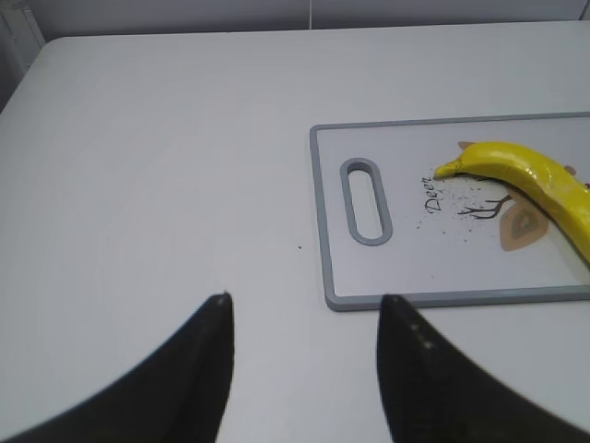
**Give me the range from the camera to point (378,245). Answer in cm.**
It's about 41.0 cm away.

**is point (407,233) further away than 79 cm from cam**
No

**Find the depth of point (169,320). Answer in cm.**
Roughly 37.4 cm.

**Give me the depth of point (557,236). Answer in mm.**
Maybe 407 mm.

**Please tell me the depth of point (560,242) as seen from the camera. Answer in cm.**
It's roughly 40.3 cm from the lens.

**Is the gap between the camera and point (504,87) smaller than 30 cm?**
No

